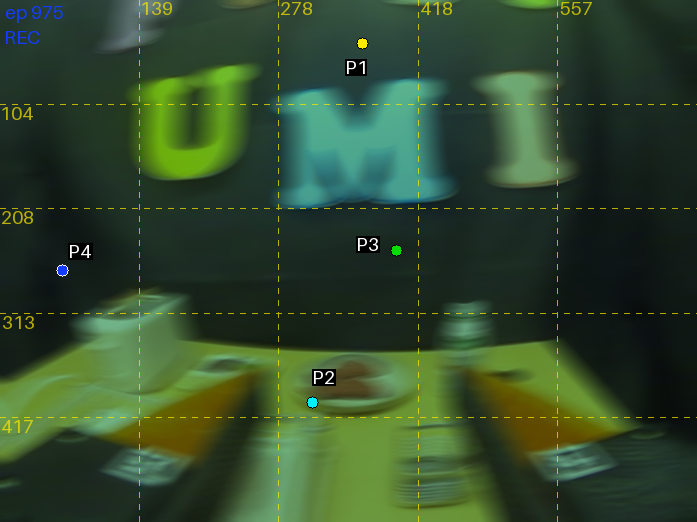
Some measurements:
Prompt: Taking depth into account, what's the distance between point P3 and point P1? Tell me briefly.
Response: Looks like 536 mm.

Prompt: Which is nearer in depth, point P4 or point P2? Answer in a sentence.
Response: I'd say point P2.

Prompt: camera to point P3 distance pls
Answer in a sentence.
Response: That's 790 mm.

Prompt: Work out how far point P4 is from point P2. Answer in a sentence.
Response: They're about 859 mm apart.

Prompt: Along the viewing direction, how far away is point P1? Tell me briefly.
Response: Around 695 mm.

